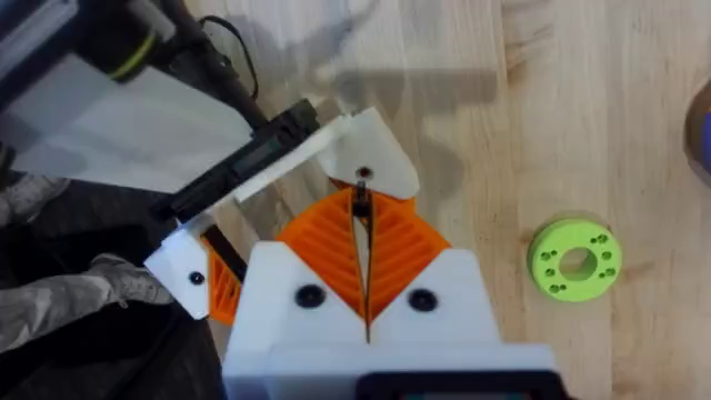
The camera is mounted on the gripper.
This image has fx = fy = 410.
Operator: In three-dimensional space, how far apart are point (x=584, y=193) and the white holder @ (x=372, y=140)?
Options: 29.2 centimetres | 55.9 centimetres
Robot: 29.2 centimetres
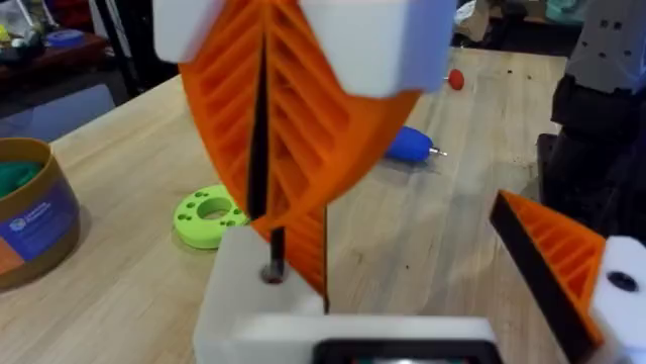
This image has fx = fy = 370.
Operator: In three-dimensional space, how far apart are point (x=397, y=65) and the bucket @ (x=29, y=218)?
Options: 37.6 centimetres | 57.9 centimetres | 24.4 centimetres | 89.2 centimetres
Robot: 37.6 centimetres
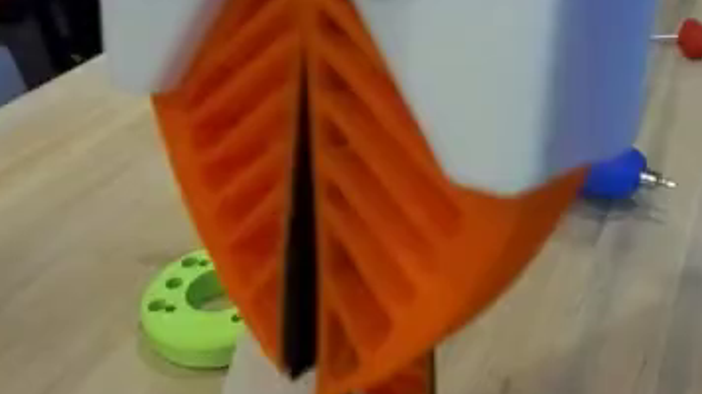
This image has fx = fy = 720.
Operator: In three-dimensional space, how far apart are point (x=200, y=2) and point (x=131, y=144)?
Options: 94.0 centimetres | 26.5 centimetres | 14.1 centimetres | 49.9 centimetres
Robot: 49.9 centimetres
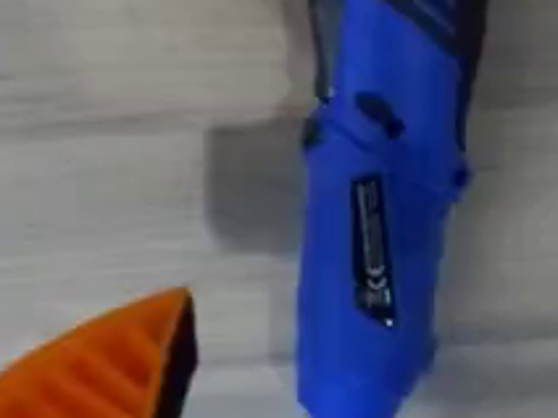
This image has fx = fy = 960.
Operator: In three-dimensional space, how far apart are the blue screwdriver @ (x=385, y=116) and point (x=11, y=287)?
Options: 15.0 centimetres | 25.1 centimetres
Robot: 15.0 centimetres
